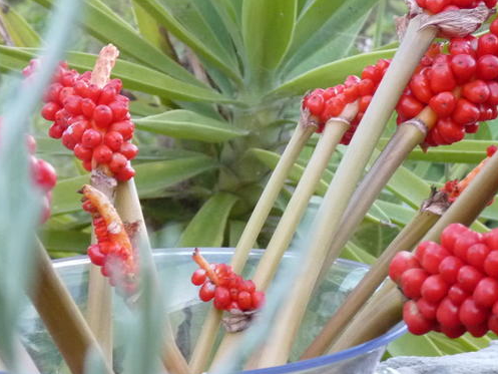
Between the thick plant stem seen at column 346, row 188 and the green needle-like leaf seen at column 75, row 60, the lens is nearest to the thick plant stem.
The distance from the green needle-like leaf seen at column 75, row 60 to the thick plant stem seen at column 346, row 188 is 48 centimetres.
